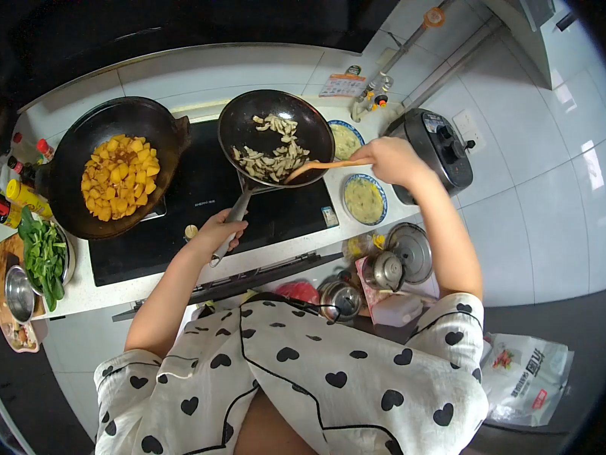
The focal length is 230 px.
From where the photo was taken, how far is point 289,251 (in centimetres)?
66.3

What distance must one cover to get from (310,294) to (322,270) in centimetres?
28.3

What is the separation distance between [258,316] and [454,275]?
30.3cm

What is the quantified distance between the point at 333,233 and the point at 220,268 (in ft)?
1.179

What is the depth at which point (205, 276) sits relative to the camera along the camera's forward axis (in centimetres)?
57.8

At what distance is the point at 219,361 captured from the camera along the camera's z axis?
20.8 centimetres

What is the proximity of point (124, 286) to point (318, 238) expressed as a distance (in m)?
0.583

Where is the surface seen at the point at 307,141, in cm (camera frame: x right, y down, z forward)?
(1.6, -24.8, 64.5)

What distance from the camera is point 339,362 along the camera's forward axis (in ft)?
0.743

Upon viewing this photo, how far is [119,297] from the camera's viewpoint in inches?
17.95

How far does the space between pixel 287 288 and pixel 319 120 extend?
3.060ft

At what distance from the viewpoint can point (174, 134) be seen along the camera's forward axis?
0.438 metres

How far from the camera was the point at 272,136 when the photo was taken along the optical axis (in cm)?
63.6

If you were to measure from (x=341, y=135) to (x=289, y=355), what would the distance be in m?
0.737

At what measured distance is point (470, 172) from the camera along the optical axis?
686 millimetres

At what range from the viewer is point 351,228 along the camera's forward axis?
29.49 inches

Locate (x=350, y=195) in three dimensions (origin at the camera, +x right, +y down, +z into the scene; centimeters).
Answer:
(15.3, -10.3, 73.9)

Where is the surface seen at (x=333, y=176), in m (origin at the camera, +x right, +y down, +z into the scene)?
(0.105, -0.173, 0.781)
